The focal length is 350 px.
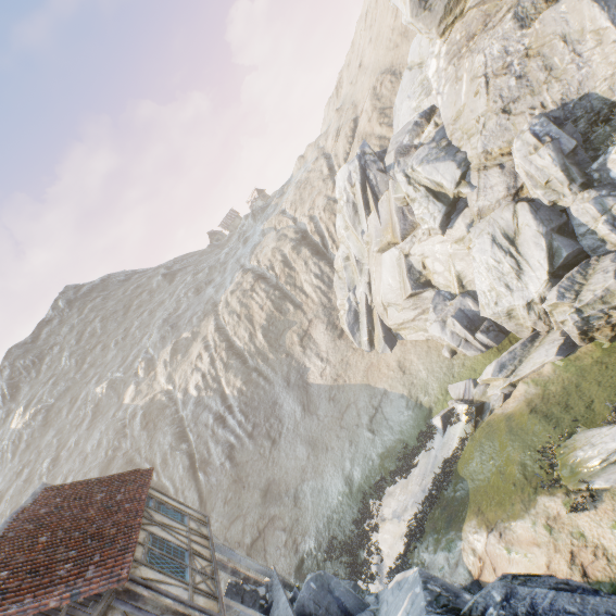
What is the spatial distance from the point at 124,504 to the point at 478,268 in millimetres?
19877

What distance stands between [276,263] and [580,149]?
3475cm

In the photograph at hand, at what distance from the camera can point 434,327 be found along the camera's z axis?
77.0 feet

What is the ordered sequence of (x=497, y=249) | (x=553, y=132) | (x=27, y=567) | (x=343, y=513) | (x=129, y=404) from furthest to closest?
(x=129, y=404), (x=343, y=513), (x=497, y=249), (x=553, y=132), (x=27, y=567)

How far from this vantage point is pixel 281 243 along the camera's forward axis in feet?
158

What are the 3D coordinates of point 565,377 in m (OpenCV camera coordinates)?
(11.18, 3.03, 14.79)

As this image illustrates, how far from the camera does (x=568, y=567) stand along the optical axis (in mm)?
10017

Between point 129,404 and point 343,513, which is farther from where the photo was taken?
point 129,404

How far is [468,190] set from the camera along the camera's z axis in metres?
20.4

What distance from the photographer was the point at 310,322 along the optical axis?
37.2m

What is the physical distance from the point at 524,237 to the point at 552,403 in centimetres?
828

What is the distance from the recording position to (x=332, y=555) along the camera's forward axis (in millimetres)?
20750

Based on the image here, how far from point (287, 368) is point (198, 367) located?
16.9 meters

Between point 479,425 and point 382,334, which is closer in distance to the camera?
point 479,425

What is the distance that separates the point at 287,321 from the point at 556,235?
27829mm

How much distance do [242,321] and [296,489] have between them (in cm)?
2327

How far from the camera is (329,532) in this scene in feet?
72.5

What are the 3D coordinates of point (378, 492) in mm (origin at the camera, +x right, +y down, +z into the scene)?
(4359, 11356, 21052)

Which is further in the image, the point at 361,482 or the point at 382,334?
the point at 382,334

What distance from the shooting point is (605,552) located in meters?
9.60

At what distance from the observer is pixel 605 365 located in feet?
44.6

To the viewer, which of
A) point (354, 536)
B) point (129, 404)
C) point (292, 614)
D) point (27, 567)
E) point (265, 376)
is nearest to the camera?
point (27, 567)

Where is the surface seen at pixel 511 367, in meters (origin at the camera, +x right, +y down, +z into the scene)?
(10.50, 3.10, 17.66)
